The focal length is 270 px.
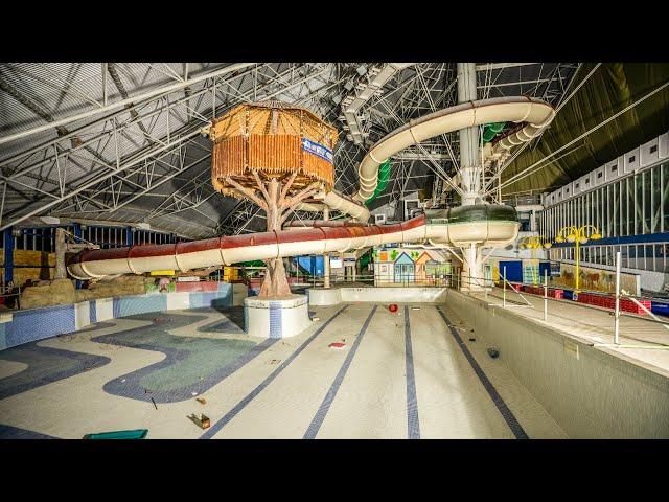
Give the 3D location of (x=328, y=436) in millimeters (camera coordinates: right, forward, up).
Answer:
(-86, 4078, -2777)

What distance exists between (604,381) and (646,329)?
9.52ft

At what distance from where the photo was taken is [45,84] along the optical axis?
27.0ft

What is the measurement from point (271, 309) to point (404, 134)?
9065 millimetres

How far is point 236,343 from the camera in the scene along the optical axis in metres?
8.97

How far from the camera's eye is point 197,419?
4523 mm

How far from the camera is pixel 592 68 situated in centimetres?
1482

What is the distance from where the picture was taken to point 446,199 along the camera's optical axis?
27422mm

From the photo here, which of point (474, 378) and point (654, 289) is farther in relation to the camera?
point (654, 289)

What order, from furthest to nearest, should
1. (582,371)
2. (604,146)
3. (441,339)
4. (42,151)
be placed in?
1. (604,146)
2. (42,151)
3. (441,339)
4. (582,371)

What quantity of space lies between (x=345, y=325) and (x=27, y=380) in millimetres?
9015

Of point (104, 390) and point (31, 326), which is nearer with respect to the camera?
point (104, 390)

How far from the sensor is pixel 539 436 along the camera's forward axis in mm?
4066

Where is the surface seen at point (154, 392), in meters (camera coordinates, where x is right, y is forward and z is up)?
(-3.72, 5.62, -2.92)

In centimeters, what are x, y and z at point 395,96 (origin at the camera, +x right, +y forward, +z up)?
(441, 1967, 1113)

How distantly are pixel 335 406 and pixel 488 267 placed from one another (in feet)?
60.1

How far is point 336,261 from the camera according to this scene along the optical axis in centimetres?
2639

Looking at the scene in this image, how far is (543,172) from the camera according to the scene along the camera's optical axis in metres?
23.3

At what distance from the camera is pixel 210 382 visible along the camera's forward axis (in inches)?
240

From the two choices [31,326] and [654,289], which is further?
[654,289]

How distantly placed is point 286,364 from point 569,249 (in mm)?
24851

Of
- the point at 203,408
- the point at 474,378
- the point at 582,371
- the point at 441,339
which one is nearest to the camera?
the point at 582,371

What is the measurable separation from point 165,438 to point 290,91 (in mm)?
16297
